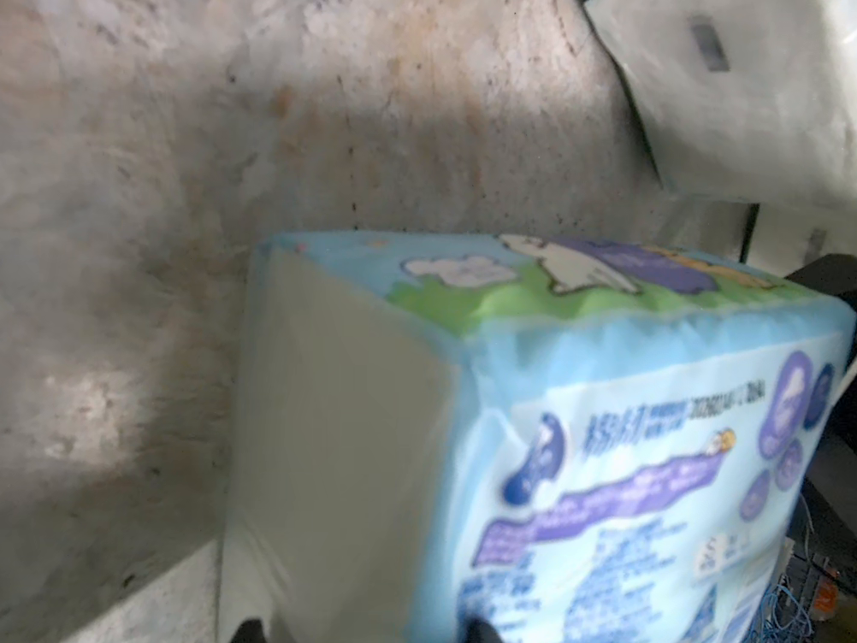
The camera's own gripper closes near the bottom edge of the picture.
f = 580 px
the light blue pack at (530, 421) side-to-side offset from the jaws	right: 2.3 cm
